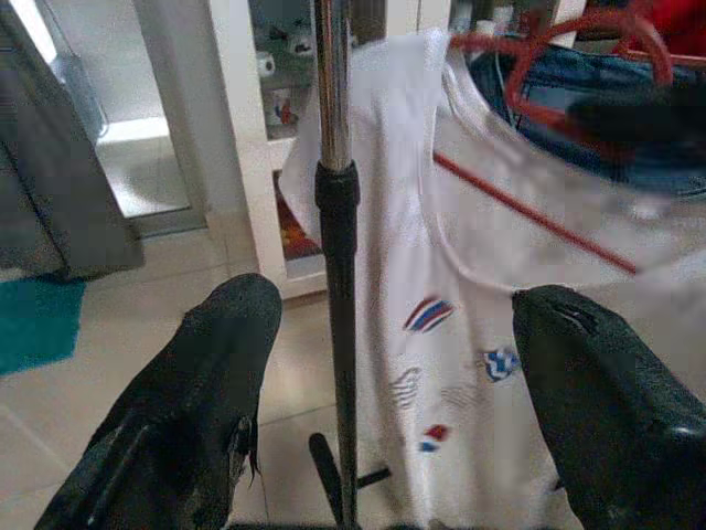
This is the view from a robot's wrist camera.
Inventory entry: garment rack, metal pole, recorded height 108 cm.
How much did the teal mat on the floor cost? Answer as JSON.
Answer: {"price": null, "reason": "can't tell from the photo"}
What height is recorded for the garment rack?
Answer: 108 cm
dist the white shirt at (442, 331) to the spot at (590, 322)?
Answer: 332 mm
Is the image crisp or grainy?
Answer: Grainy and slightly blurry
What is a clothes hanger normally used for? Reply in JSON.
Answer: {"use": "hanging clothes"}
